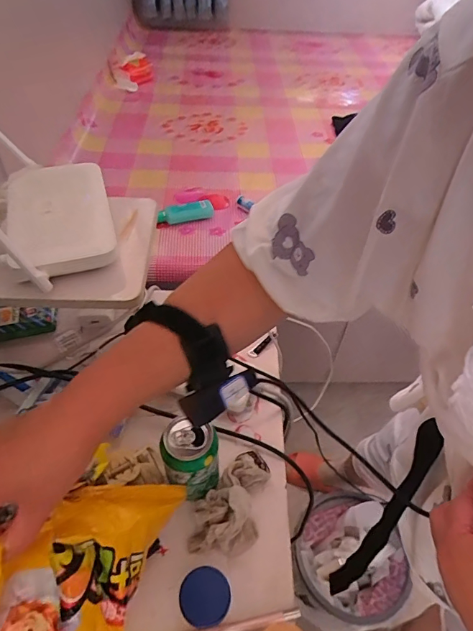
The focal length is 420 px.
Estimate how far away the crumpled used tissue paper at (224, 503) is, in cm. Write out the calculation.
Edge pixels: (249, 450), (227, 555)
True size ≈ 12.7 cm
Apparent size = √((249 - 227)² + (555 - 450)²) = 107 px
Depth = focal length · true size / apparent size = 420 · 12.7 / 107 = 49.9 cm
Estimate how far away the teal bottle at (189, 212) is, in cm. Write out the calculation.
Edge pixels: (157, 218), (213, 208)
True size ≈ 14.5 cm
Apparent size = √((213 - 157)² + (218 - 208)²) = 57 px
Depth = focal length · true size / apparent size = 420 · 14.5 / 57 = 106.8 cm
